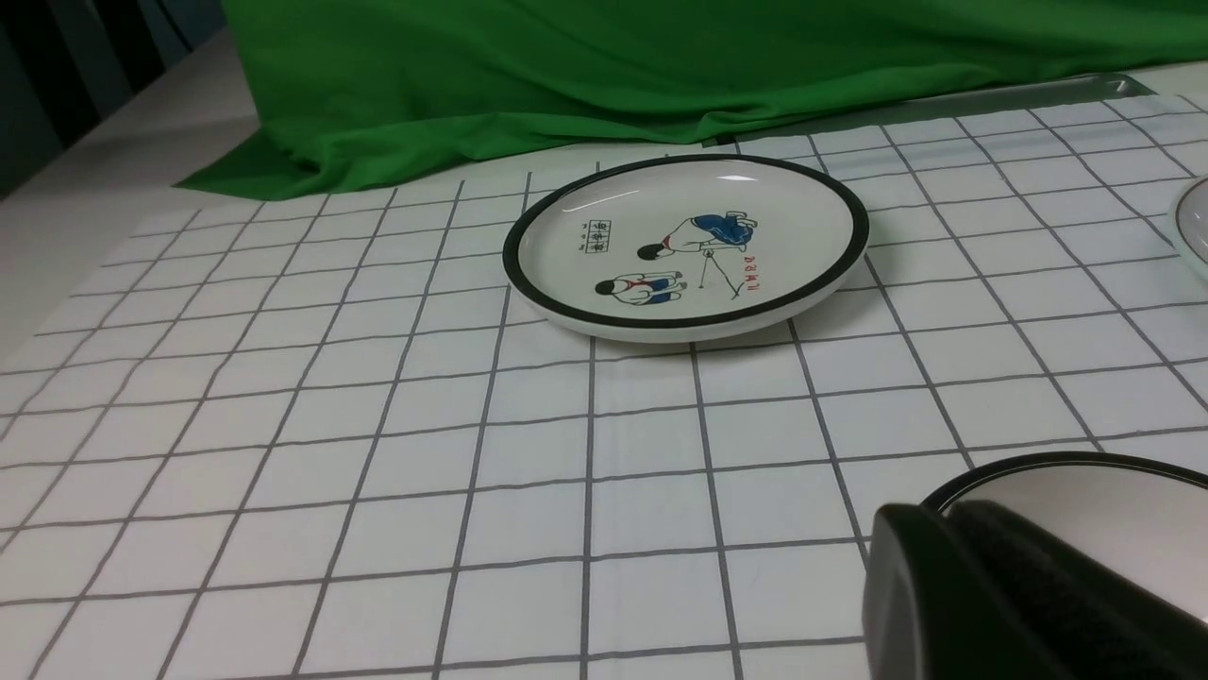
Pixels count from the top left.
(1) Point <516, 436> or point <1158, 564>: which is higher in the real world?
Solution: Point <1158, 564>
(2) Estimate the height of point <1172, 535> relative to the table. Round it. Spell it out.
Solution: Four centimetres
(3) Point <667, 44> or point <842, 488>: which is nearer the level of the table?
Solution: Point <842, 488>
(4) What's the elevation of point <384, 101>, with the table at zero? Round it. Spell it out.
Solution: Four centimetres
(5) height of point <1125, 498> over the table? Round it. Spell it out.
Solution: Five centimetres
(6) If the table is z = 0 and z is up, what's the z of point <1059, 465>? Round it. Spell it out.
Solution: Five centimetres
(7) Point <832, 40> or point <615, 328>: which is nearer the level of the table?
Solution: Point <615, 328>
